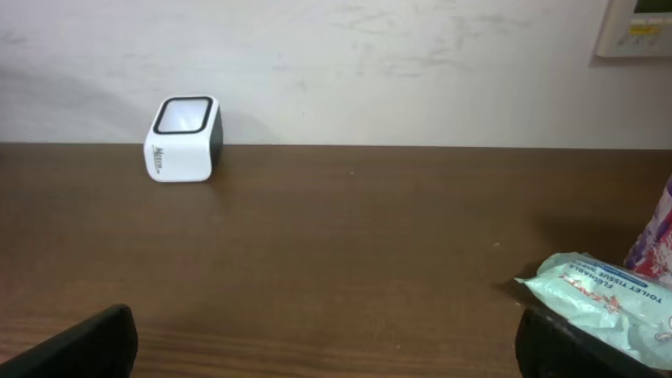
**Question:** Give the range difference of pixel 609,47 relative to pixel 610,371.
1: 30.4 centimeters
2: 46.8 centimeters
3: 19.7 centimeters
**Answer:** 2

